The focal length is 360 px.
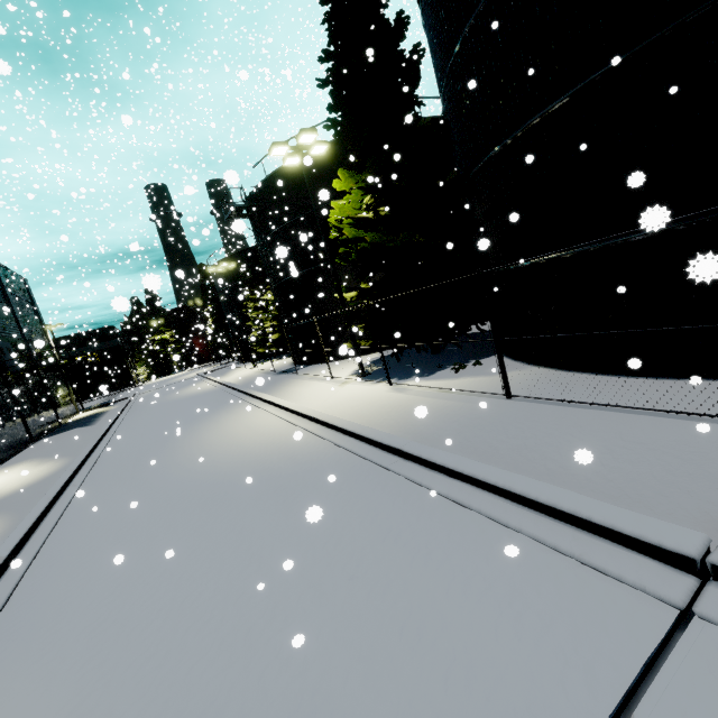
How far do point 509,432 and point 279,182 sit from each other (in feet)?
24.4

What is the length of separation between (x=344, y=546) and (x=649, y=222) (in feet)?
16.4

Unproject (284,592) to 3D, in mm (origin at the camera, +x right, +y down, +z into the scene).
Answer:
(-950, 2978, 4570)

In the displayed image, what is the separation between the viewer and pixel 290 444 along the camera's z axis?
10109 millimetres

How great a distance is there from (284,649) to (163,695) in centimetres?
127

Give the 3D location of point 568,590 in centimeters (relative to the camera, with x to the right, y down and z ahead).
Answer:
(206, 228, 353)

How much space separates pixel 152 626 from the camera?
4621 mm

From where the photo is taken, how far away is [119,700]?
3711 millimetres

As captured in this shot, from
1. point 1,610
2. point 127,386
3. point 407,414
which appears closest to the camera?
point 1,610

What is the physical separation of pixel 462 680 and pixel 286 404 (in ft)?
37.9

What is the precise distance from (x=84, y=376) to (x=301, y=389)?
5972cm

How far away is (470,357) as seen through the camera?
13938 millimetres

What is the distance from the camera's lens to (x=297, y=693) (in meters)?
3.27

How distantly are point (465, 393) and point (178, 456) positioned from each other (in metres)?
9.59

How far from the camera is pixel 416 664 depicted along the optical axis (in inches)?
127

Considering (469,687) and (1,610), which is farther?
(1,610)

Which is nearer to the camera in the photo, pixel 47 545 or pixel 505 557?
pixel 505 557

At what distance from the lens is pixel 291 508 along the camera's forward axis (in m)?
6.59

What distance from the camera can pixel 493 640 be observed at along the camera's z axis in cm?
326

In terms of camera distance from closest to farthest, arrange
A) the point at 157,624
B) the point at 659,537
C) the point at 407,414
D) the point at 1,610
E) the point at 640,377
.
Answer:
the point at 659,537 < the point at 157,624 < the point at 1,610 < the point at 640,377 < the point at 407,414

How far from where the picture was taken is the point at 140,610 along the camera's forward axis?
4996 mm

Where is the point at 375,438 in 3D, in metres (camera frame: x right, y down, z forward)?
(0.36, 1.77, 8.02)

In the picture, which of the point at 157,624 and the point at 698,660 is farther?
the point at 157,624
